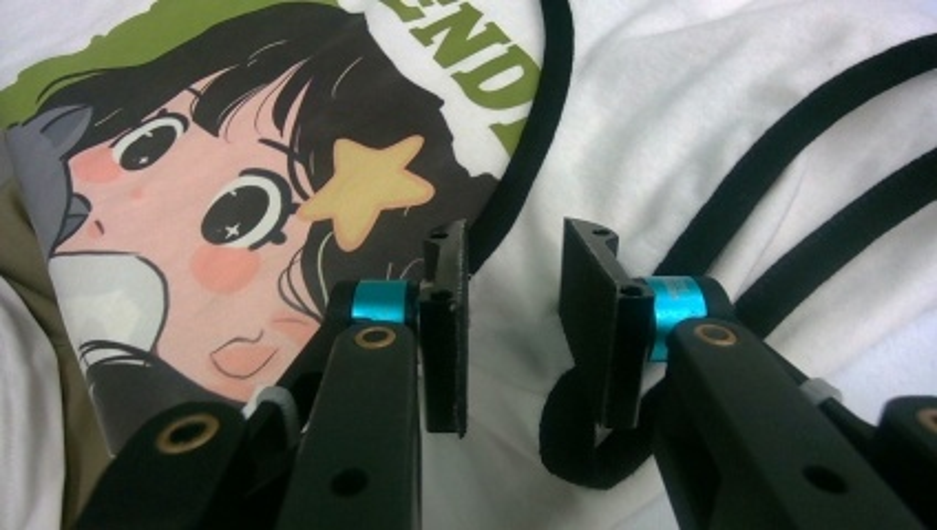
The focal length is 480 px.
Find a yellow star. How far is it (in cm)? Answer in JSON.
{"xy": [365, 188], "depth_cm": 13.0}
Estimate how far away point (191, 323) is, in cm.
11.7
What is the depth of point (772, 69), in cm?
13.7
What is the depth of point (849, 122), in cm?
12.2
